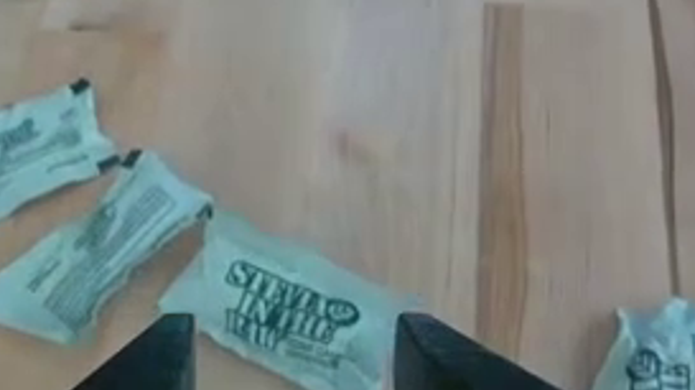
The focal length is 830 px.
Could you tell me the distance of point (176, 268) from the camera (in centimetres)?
20.4

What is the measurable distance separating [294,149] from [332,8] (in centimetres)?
4.8

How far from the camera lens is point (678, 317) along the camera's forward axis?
7.61 inches

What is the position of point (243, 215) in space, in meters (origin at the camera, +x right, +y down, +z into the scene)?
(-0.027, 0.005, 0.212)

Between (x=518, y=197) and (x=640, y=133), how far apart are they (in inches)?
1.41

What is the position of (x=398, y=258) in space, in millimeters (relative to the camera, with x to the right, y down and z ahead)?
(12, 16, 206)

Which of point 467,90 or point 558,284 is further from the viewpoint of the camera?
point 467,90

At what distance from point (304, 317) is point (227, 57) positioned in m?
0.08

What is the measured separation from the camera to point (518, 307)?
0.655 ft

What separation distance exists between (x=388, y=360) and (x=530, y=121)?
0.249 feet

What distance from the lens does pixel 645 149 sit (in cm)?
21.8

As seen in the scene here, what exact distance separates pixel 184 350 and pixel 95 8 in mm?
181

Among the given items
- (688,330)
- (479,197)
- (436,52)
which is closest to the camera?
(688,330)

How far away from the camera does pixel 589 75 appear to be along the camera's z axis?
0.23 meters

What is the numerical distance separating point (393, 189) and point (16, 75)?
0.12 metres

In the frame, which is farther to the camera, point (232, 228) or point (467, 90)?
point (467, 90)

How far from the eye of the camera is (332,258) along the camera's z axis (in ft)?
0.68

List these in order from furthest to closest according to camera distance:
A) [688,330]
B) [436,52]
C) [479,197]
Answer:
[436,52] > [479,197] > [688,330]

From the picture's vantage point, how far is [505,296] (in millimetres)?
201

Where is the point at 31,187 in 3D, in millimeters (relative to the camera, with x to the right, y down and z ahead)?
(-85, -2, 214)

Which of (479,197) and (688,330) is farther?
(479,197)

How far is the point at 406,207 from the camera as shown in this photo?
212mm

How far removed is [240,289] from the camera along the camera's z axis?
196 mm
